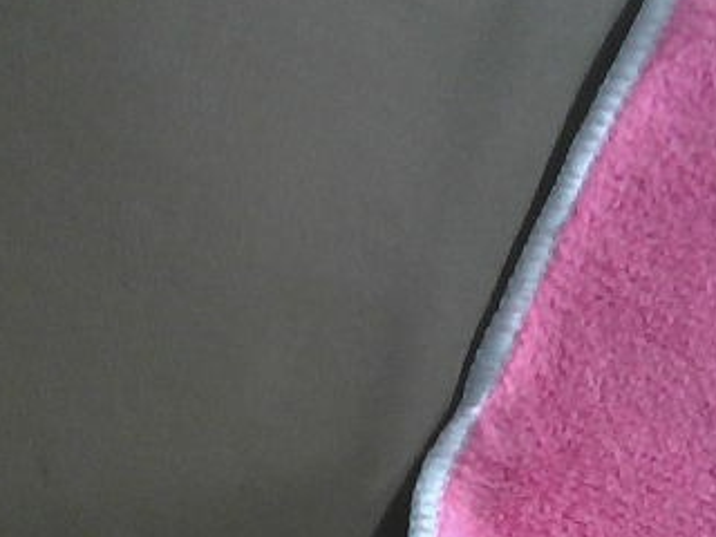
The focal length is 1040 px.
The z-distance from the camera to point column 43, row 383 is 209 millimeters.
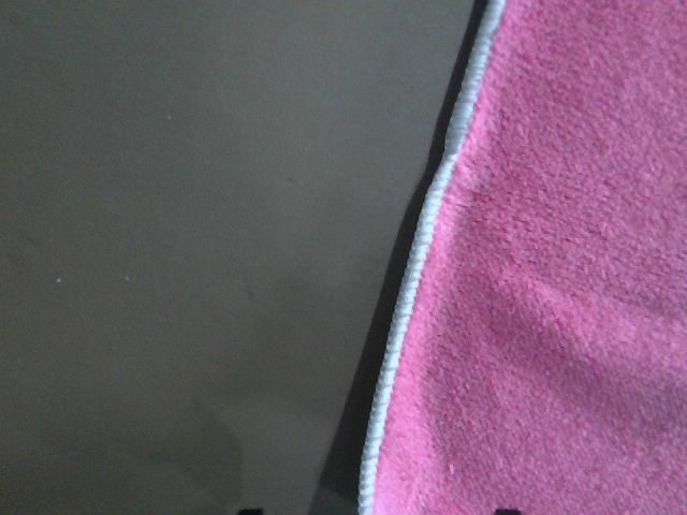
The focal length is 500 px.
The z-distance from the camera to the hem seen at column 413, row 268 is 167 millimeters.
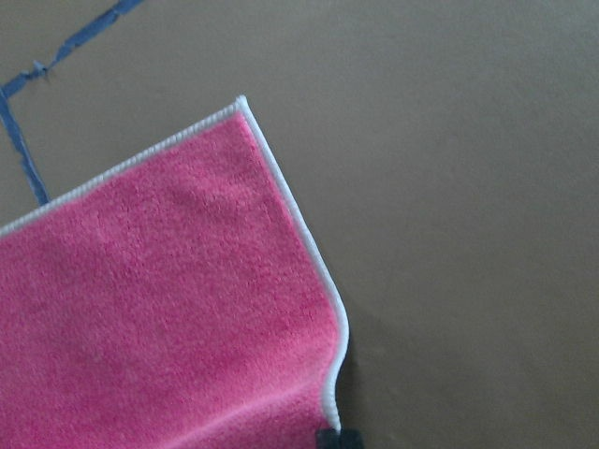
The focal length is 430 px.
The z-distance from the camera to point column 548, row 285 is 219 millimeters.
